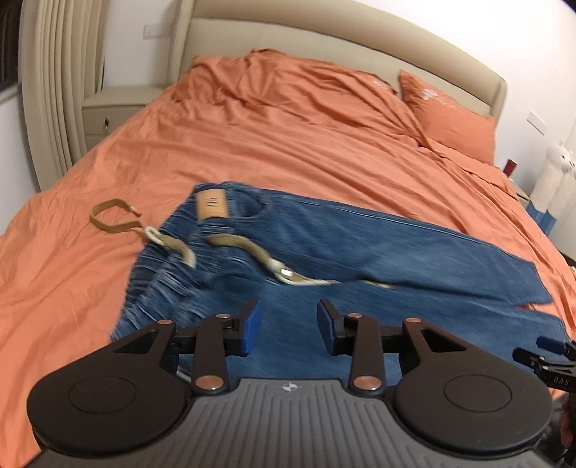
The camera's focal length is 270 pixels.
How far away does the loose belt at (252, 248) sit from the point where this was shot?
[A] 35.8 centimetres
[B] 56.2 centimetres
[A]
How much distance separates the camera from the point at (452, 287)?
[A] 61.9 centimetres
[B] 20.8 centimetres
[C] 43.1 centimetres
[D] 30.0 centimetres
[C]
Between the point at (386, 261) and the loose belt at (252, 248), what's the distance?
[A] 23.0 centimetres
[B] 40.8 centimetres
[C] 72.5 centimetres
[A]
